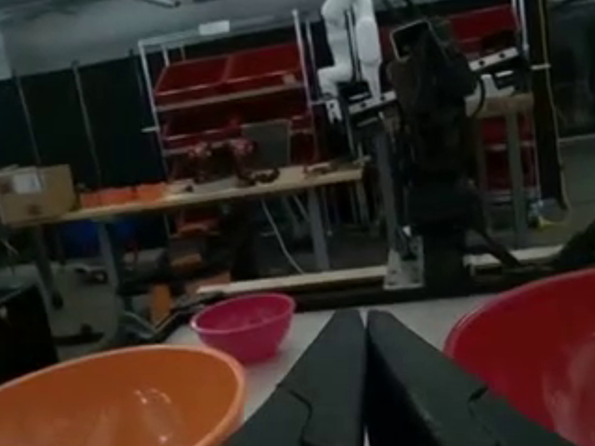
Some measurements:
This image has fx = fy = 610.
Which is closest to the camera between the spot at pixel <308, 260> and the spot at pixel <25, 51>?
That would be the spot at pixel <308, 260>.
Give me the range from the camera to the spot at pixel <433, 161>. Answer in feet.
It's roughly 2.3 ft from the lens.
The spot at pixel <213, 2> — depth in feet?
Roughly 15.7 ft.
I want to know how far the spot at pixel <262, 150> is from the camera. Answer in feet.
Its depth is about 10.9 ft.
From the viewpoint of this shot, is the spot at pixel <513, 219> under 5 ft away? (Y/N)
N
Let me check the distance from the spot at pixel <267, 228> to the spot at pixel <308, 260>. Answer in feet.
Looks like 1.0 ft.
